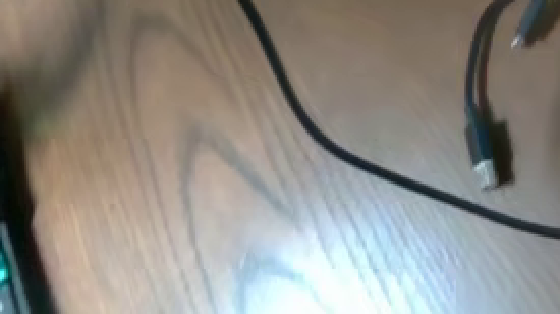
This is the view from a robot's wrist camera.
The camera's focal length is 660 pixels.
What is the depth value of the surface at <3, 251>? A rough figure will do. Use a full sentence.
Seen from the camera, the surface at <3, 251> lies at a depth of 50 cm.
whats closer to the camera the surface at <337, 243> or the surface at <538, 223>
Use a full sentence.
Of the surface at <337, 243> and the surface at <538, 223>, the one in front from the camera's view is the surface at <538, 223>.
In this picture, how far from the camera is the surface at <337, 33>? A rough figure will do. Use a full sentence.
Seen from the camera, the surface at <337, 33> lies at a depth of 40 cm.
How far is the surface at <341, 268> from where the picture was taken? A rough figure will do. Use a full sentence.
The camera is separated from the surface at <341, 268> by 37 cm.
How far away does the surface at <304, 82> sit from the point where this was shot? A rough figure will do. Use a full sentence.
The z-distance from the camera to the surface at <304, 82> is 40 cm.
